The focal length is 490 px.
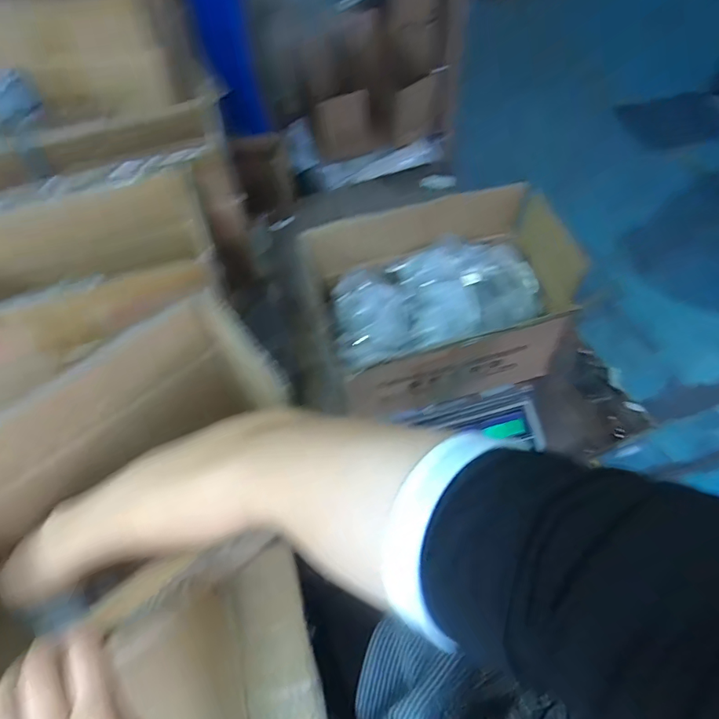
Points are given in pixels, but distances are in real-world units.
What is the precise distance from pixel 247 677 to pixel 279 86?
170.5 centimetres

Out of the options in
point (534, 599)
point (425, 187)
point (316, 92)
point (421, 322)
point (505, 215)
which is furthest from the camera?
point (316, 92)

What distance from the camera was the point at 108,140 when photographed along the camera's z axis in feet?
2.062

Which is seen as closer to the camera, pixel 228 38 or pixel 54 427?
pixel 54 427

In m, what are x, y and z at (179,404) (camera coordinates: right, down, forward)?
(-0.191, 0.048, 0.516)

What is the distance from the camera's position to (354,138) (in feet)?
5.469

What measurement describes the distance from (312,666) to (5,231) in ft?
1.792

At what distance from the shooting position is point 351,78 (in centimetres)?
159.3

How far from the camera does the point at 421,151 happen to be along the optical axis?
1695 millimetres

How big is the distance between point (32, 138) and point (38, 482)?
42.9cm

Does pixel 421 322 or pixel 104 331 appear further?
pixel 421 322

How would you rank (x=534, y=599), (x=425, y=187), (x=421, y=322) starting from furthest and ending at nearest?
(x=425, y=187), (x=421, y=322), (x=534, y=599)

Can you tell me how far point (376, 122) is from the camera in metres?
1.616

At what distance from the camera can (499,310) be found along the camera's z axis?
614 mm

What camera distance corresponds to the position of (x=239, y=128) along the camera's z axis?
135.6 centimetres

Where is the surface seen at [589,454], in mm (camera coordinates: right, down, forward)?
(360, 149, 755)

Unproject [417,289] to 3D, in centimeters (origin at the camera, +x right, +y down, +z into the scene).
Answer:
(7.8, -9.3, 64.6)

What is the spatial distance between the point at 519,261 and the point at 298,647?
20.92 inches

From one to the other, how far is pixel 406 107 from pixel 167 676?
1.626 meters

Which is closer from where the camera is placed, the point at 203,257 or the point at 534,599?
the point at 534,599

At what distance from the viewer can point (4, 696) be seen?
266 mm

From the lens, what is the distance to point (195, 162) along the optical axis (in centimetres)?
52.4

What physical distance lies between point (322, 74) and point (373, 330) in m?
1.339
